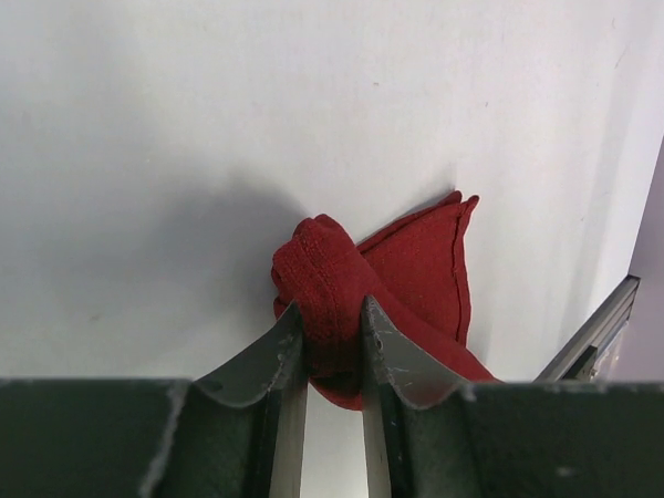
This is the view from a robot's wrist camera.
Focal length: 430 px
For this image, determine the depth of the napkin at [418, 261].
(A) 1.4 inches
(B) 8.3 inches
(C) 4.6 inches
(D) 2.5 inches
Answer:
B
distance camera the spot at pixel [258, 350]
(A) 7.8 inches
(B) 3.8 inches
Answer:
B
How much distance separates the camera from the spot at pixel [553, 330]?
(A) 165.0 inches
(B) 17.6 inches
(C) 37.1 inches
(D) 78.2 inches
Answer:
B
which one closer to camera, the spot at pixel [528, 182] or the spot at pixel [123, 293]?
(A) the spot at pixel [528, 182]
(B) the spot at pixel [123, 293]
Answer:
B
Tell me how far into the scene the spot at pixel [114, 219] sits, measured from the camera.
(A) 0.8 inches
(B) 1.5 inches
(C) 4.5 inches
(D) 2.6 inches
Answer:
C
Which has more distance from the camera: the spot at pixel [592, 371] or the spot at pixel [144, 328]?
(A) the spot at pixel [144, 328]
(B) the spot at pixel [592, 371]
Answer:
B
